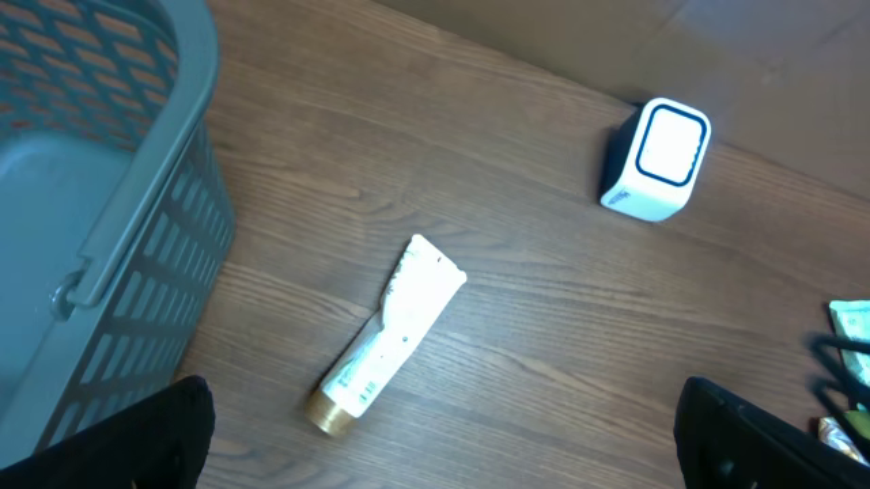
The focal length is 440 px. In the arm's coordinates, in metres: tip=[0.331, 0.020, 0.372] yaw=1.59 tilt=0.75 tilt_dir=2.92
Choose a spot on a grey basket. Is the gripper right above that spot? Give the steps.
Grey basket: at (118, 222)
Where the gripper would land: (357, 374)
Offset right in the image ≈ -0.120 m
Offset up in the image ≈ 0.067 m
Image right, in the arm's axes = (cos(yaw), sin(yaw)) = (cos(1.59), sin(1.59)) = (-0.019, 1.000)
Image up, in the arm's axes = (-sin(yaw), cos(yaw)) = (-1.000, -0.019)
Move = offset right · image right + offset up · image up = -0.120 · (-0.019, 1.000) + 0.067 · (-1.000, -0.019) = (-0.065, -0.121) m
Goal = tip + move = (0.331, 0.020) + (-0.065, -0.121) = (0.266, -0.101) m
Distance to move = √((-0.065)² + (-0.121)²) = 0.137 m
Lined up (within 0.02 m)? 0.137 ≥ 0.02, so no
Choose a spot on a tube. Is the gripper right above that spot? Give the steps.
Tube: at (427, 280)
Where the gripper would land: (357, 374)
Offset right in the image ≈ 0.067 m
Offset up in the image ≈ 0.095 m
Image right, in the arm's axes = (cos(yaw), sin(yaw)) = (cos(1.59), sin(1.59)) = (-0.019, 1.000)
Image up, in the arm's axes = (-sin(yaw), cos(yaw)) = (-1.000, -0.019)
Move = offset right · image right + offset up · image up = 0.067 · (-0.019, 1.000) + 0.095 · (-1.000, -0.019) = (-0.096, 0.065) m
Goal = tip + move = (0.331, 0.020) + (-0.096, 0.065) = (0.235, 0.085) m
Distance to move = √((-0.096)² + 0.065²) = 0.116 m
Lined up (within 0.02 m)? 0.116 ≥ 0.02, so no
